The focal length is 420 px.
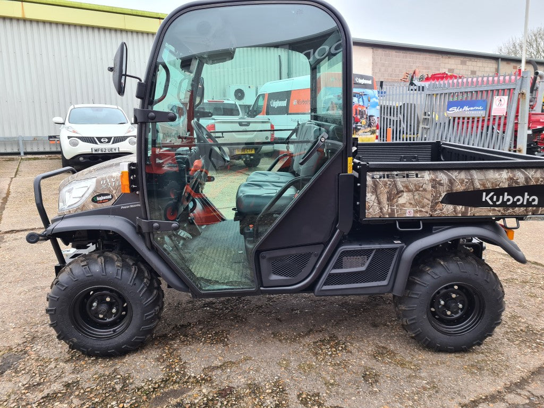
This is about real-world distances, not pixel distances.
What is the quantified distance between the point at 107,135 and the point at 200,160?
7093 mm

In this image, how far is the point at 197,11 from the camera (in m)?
2.42

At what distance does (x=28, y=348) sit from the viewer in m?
2.87

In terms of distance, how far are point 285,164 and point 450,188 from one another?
39.6 inches

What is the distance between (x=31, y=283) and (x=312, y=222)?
9.71ft

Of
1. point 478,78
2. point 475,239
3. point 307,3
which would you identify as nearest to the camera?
point 307,3

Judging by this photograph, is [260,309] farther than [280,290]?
Yes

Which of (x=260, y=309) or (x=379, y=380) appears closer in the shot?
(x=379, y=380)

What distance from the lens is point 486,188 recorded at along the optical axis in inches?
99.7

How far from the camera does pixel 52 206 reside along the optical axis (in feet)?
22.5

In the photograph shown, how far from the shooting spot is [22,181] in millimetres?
9008

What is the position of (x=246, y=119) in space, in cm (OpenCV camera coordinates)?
(-15, -51, 252)

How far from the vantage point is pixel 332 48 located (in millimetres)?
2504

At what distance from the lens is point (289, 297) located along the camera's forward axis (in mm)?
3633

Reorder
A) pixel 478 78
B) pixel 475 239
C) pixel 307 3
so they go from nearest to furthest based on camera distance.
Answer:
1. pixel 307 3
2. pixel 475 239
3. pixel 478 78

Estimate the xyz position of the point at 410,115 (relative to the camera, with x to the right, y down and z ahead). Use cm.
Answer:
(378, -242, 1148)

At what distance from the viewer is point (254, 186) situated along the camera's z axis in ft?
8.63

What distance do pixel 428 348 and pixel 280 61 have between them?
6.87 ft

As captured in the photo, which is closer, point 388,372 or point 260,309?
point 388,372

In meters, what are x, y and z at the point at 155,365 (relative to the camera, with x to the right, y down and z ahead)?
(-0.73, 1.02, 2.64)

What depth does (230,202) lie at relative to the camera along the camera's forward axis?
266 cm

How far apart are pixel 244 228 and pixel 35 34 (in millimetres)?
12840

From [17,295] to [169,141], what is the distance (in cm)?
237
